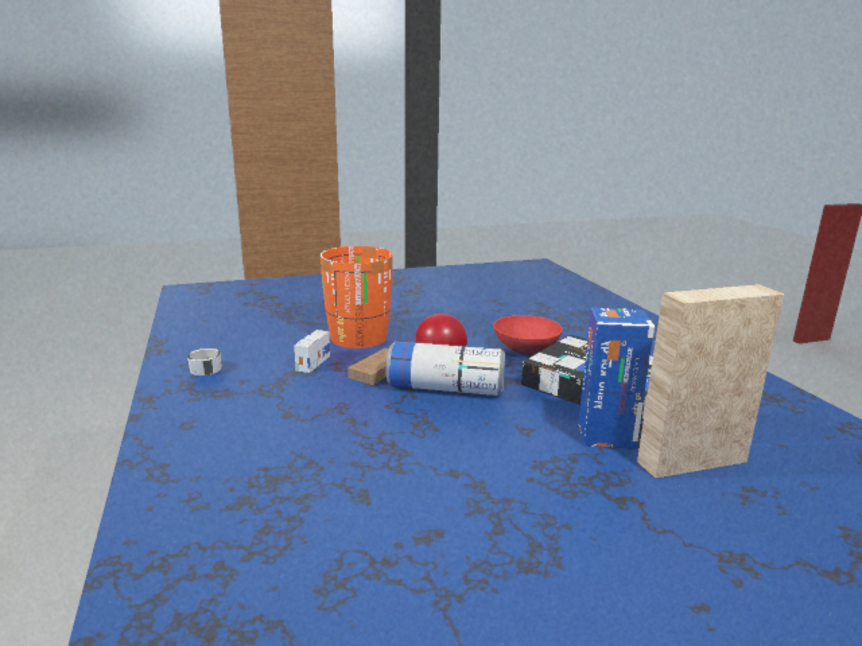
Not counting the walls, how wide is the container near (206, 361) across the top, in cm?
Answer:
Approximately 3.4 centimeters.
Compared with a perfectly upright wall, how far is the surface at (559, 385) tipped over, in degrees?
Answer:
Approximately 0°.
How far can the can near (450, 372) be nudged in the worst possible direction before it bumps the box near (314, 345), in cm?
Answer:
Approximately 10.1 centimeters.
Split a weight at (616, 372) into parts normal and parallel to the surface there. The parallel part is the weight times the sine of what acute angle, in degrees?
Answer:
Approximately 90°.
